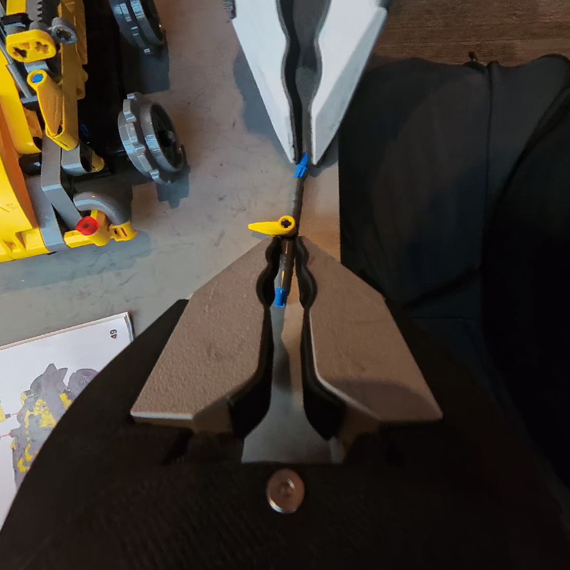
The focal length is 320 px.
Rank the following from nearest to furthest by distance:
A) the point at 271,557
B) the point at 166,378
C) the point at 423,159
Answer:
the point at 271,557
the point at 166,378
the point at 423,159

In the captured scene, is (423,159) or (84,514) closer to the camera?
(84,514)

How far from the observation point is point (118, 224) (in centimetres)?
13.7

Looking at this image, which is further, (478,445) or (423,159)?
(423,159)

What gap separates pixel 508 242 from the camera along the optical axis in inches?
8.94

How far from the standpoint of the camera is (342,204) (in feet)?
0.884

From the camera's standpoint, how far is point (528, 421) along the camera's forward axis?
8.50 inches

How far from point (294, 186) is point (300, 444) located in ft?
0.394

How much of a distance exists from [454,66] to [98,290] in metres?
0.341

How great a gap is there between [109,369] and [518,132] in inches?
12.38

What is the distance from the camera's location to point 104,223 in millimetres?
135

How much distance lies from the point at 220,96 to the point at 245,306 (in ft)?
0.457

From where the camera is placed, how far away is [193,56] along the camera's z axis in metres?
0.178

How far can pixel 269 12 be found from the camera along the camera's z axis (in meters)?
0.122

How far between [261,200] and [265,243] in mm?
46

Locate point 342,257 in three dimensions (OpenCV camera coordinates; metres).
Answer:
(0.050, -0.025, 0.276)

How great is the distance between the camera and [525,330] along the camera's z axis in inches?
8.23

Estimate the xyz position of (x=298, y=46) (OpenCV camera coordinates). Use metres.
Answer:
(0.006, -0.106, 0.134)

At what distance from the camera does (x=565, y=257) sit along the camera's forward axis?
182mm

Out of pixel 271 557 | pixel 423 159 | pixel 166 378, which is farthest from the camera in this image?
pixel 423 159

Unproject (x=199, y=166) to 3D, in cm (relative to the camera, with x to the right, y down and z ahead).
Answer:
(-4.5, -6.4, 16.5)
